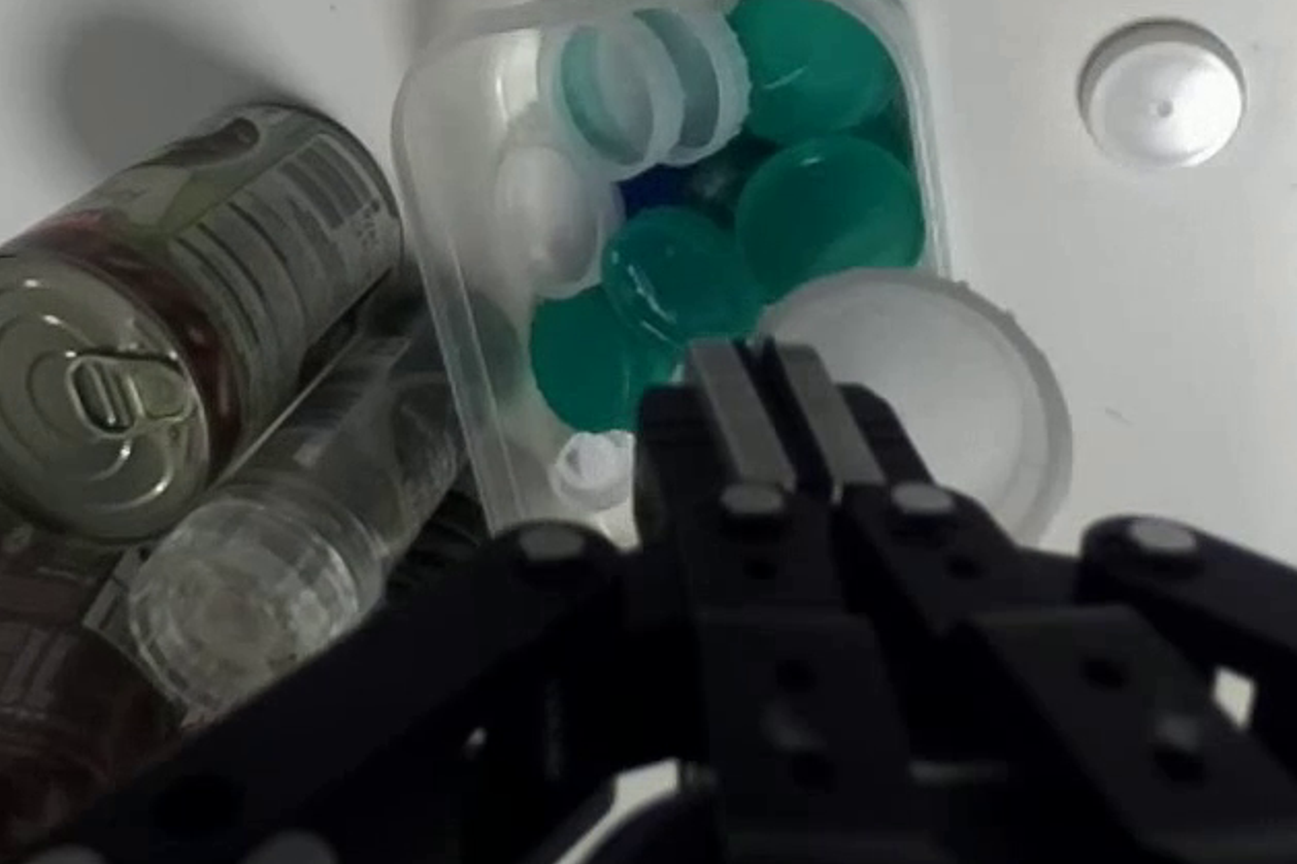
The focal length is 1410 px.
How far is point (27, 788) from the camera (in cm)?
40.1
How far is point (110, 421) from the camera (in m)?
0.312
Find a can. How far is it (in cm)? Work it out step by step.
Location: (130, 337)
Edges: (64, 209), (275, 415)
Span in the image = sqrt((275 - 64)^2 + (415 - 209)^2) = 295 px
Actual span: about 6.6 cm
Distance from the camera = focal length * actual span / span in the image = 1410 * 6.6 / 295 = 31.5 cm
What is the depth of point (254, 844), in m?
0.089
